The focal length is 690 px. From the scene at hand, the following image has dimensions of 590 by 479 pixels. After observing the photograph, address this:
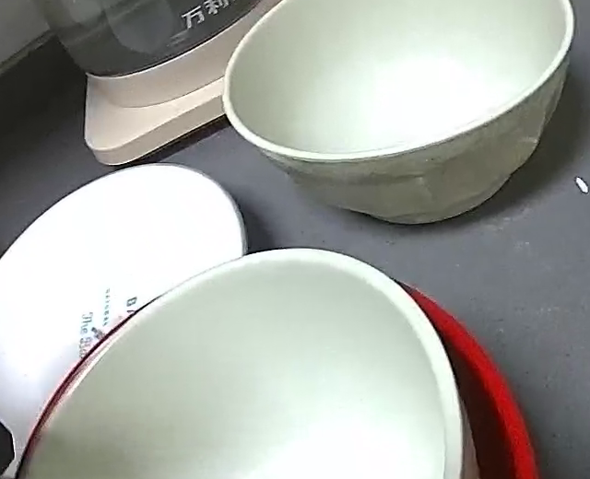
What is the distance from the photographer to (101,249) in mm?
357

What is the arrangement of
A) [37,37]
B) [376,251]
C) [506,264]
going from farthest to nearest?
1. [37,37]
2. [376,251]
3. [506,264]

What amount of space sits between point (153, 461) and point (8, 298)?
193mm

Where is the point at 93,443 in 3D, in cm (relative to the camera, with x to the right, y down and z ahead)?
(-6.2, 5.8, 19.4)

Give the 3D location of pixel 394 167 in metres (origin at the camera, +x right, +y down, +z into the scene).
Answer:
(0.034, -0.026, 0.240)

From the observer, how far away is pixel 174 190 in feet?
1.11

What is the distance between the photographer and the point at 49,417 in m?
0.19

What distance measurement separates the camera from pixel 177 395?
20.2 centimetres

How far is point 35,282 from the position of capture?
35.6 cm

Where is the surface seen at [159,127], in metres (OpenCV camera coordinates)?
(-0.079, -0.066, 0.389)

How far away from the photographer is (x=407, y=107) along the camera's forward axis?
344 millimetres

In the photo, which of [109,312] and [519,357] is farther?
[109,312]

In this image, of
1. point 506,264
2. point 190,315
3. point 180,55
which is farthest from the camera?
point 180,55

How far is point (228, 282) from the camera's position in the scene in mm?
189

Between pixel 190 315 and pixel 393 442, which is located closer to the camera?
pixel 393 442

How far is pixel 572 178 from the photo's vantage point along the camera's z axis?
11.53 inches

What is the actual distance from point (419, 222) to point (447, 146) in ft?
0.22

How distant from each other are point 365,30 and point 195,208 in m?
0.12

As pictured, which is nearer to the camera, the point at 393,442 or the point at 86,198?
the point at 393,442

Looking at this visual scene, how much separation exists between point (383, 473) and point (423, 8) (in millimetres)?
239

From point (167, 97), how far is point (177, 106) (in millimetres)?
10

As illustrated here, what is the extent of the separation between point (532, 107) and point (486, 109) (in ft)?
0.29

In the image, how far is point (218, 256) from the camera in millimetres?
308
